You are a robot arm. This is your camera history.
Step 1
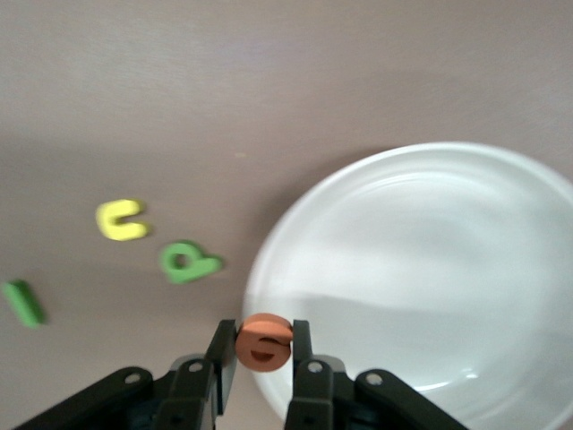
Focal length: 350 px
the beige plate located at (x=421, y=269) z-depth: 0.201 metres.
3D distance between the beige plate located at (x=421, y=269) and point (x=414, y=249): 0.013 metres.
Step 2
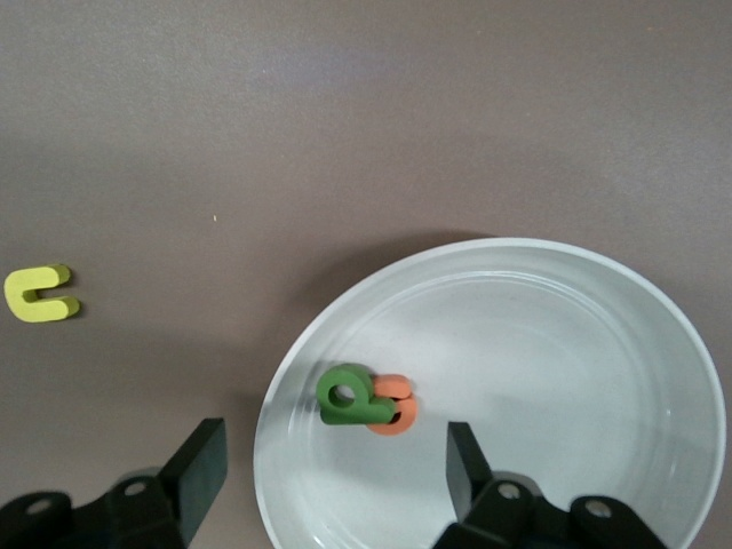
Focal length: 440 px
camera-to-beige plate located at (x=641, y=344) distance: 0.185 metres.
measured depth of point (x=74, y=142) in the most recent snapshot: 0.176 metres.
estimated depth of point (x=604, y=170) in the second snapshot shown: 0.183 metres.
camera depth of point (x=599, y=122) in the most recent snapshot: 0.179 metres.
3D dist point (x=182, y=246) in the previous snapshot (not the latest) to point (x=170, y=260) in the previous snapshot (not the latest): 0.012 metres.
